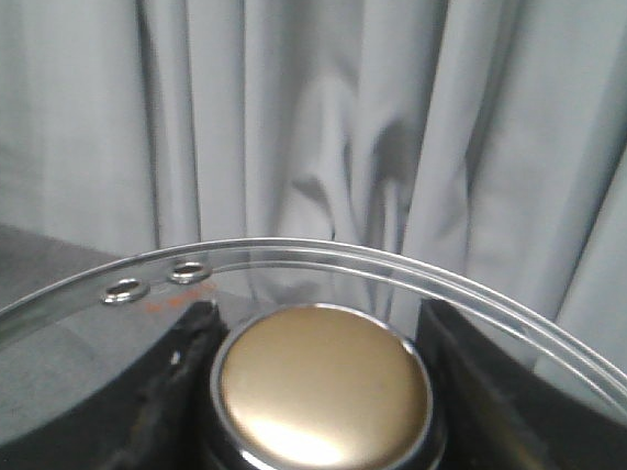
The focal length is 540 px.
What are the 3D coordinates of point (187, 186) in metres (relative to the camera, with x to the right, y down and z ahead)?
(-0.150, -0.058, 0.642)

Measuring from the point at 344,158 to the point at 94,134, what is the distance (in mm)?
316

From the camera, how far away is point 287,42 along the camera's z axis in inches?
21.42

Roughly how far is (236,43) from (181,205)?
0.214 m

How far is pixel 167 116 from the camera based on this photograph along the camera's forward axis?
62.1 centimetres

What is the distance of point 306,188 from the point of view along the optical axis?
2.018ft

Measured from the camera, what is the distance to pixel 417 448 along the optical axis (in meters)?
0.084

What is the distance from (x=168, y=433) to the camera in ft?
0.268

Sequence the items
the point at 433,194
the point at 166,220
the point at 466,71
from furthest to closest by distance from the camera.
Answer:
the point at 166,220 → the point at 433,194 → the point at 466,71

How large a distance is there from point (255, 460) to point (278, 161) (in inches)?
20.75

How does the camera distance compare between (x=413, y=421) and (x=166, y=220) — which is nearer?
(x=413, y=421)

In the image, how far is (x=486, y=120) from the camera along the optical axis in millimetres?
523

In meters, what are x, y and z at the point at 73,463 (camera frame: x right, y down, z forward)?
(-0.027, 0.026, 0.063)

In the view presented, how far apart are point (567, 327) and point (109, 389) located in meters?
0.553

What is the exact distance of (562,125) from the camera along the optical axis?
483mm

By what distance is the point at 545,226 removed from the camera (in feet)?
1.708

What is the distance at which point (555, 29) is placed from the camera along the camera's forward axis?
47.0 cm

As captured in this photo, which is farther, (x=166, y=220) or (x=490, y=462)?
(x=166, y=220)

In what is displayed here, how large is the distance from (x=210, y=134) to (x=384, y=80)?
20.1 centimetres

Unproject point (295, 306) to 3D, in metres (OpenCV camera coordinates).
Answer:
(-0.003, 0.014, 0.107)

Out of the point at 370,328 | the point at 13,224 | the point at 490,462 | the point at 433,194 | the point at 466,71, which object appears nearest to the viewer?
the point at 490,462

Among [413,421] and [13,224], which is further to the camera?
[13,224]

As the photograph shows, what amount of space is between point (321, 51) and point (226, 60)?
101 millimetres
